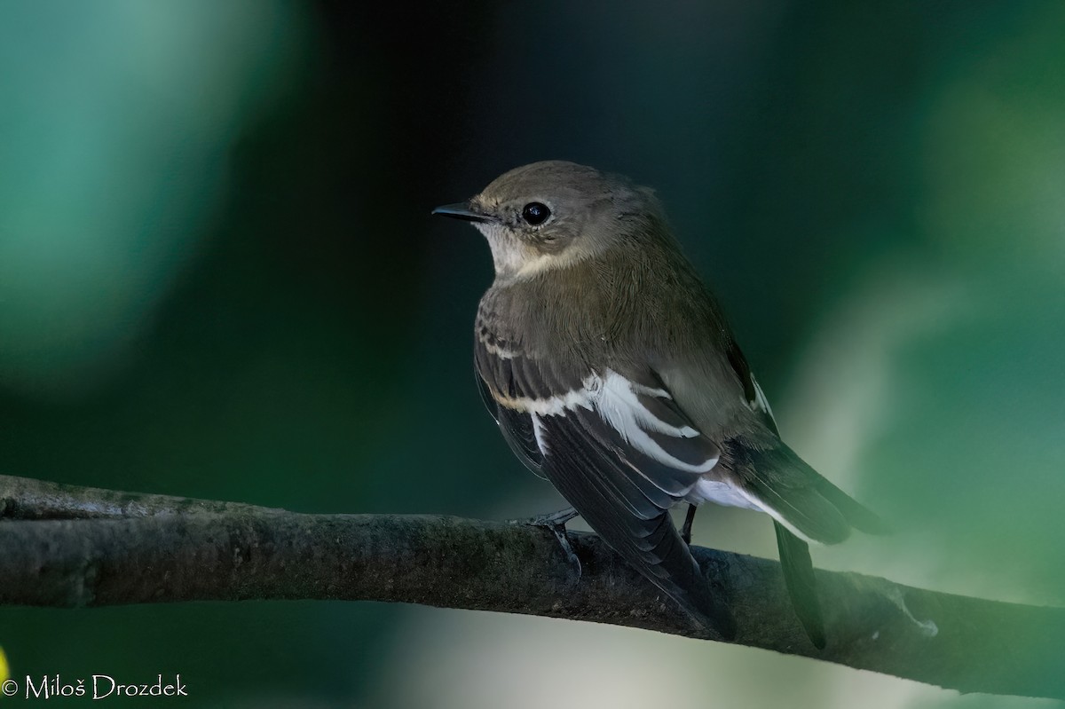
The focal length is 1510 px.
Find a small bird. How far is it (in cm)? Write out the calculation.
Pixel: (634, 382)
Edge pixels: (497, 177), (821, 646)
Size in pixels = sqrt((821 - 497)**2 + (646 - 177)**2) = 570 px
True size ~ 11.3 cm
Distance = focal length * true size / size in pixels = 1510 * 11.3 / 570 = 29.9 cm
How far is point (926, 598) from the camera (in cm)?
29.8
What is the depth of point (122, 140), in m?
0.35
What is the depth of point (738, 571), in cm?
29.2
